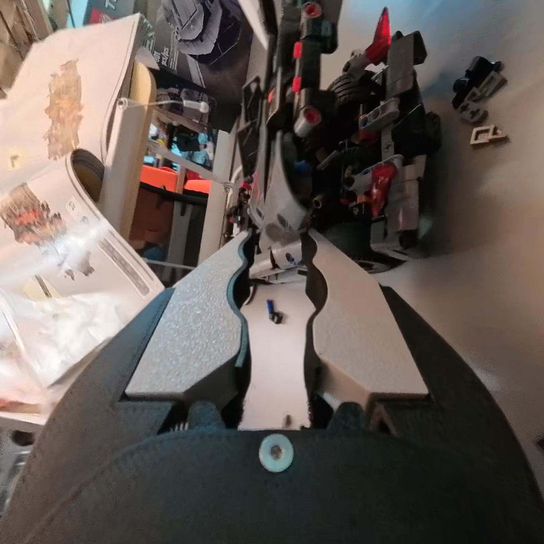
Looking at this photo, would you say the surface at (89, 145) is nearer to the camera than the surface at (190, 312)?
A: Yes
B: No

B: No

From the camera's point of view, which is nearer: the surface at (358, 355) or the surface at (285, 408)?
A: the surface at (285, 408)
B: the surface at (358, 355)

B: the surface at (358, 355)

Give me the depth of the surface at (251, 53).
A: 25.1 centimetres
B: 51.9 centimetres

B: 51.9 centimetres

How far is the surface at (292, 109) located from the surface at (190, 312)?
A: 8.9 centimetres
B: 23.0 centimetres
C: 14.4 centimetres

A: 8.9 centimetres

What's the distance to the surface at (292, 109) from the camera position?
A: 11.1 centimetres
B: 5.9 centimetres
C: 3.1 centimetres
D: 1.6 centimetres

A: 11.1 centimetres

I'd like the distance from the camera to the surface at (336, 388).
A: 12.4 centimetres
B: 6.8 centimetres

B: 6.8 centimetres

